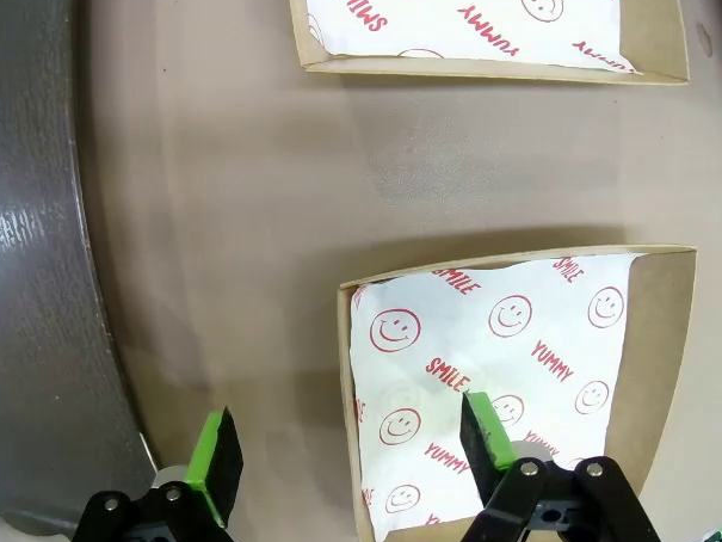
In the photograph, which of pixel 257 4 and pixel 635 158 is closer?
pixel 257 4

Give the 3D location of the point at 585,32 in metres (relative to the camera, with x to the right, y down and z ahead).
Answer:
(0.084, -0.089, 0.129)

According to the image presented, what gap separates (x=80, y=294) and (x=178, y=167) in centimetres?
6.4

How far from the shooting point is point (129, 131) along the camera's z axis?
0.435ft

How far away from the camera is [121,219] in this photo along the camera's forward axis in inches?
5.52

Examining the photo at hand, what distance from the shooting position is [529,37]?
0.422 ft

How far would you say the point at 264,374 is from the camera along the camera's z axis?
0.519 ft

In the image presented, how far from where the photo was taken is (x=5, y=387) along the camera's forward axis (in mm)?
150

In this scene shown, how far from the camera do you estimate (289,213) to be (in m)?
0.14

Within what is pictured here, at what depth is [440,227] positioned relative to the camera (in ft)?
0.48

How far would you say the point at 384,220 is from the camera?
0.15 m

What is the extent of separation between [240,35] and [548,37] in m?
0.11

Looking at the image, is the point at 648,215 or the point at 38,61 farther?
the point at 648,215

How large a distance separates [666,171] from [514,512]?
15.1cm

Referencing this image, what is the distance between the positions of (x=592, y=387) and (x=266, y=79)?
0.18m

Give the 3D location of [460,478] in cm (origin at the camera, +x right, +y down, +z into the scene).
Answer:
(4.5, 9.4, 17.7)

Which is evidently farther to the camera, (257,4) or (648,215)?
(648,215)

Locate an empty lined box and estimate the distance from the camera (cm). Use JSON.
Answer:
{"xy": [503, 377], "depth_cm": 16.5}
